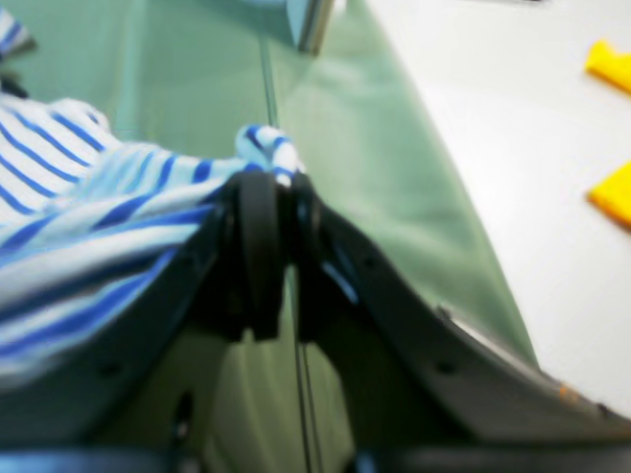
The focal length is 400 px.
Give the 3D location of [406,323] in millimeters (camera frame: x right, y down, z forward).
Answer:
(15, 14, 67)

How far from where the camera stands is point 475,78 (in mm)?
491

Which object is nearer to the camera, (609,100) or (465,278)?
(465,278)

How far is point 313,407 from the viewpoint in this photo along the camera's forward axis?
0.773ft

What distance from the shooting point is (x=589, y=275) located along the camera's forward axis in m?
0.35

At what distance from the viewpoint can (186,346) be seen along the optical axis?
6.9 centimetres

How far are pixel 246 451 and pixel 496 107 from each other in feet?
1.42

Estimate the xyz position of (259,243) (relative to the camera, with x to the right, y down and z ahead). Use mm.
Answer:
(-14, 2, 96)

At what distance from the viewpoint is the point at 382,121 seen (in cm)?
38.9

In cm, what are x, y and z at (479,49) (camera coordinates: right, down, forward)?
(21.2, -24.4, 53.8)

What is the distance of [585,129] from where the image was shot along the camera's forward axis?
483 millimetres

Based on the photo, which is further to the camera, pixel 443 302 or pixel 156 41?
pixel 156 41

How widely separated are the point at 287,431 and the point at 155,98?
0.945 ft

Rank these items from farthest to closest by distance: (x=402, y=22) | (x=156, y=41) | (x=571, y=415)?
(x=402, y=22) > (x=156, y=41) > (x=571, y=415)

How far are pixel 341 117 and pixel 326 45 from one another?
0.12m

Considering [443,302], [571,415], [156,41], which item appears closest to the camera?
[571,415]

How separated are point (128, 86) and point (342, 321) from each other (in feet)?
1.14

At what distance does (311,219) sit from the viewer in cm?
9.6

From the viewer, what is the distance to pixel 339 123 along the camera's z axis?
37.8 centimetres

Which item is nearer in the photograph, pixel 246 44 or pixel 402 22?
pixel 246 44

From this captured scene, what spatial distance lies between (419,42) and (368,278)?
51.0cm

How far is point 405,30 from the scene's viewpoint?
0.52m
